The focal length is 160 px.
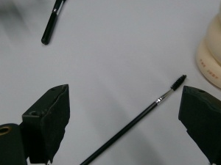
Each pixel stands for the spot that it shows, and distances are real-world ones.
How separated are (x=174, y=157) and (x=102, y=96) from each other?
107 millimetres

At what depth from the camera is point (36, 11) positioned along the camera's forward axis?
326mm

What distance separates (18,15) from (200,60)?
0.35m

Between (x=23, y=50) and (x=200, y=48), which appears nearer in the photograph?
(x=200, y=48)

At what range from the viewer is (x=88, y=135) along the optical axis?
0.608ft

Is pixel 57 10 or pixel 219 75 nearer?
pixel 219 75

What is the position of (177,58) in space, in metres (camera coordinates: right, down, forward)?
(0.094, -0.034, 0.227)

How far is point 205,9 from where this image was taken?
273 mm

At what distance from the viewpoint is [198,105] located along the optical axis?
0.08 metres

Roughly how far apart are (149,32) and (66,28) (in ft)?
0.48

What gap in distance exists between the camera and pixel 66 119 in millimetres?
89

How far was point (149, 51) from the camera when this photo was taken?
0.24m

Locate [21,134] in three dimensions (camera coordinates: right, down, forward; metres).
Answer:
(-0.035, 0.020, 0.061)

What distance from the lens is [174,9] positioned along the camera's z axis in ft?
0.93

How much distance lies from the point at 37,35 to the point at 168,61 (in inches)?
8.97

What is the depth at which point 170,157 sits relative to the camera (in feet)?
0.54

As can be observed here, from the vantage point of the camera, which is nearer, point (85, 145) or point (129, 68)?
point (85, 145)
